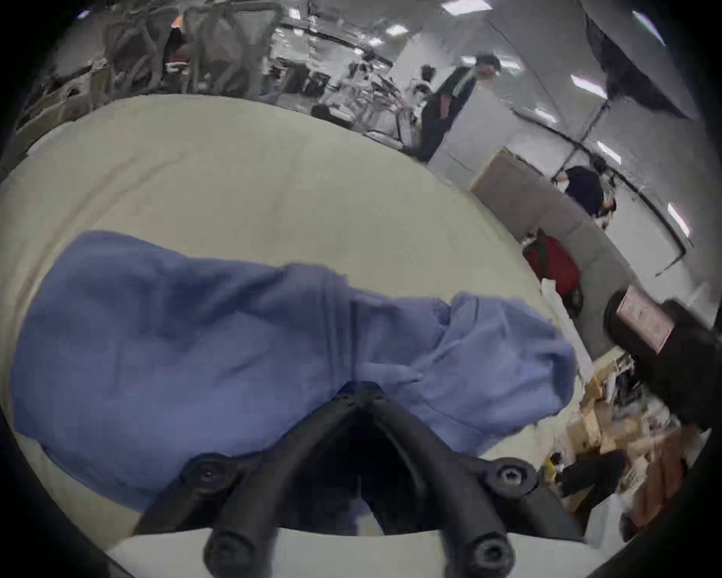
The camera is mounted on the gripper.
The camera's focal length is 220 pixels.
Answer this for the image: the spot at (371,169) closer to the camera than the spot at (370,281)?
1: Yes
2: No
2

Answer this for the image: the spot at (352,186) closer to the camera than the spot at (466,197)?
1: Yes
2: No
1

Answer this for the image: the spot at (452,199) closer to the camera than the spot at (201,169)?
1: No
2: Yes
1

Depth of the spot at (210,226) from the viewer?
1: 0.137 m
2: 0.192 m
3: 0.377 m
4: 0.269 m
1

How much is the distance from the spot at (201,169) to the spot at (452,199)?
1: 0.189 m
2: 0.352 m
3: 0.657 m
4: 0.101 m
3

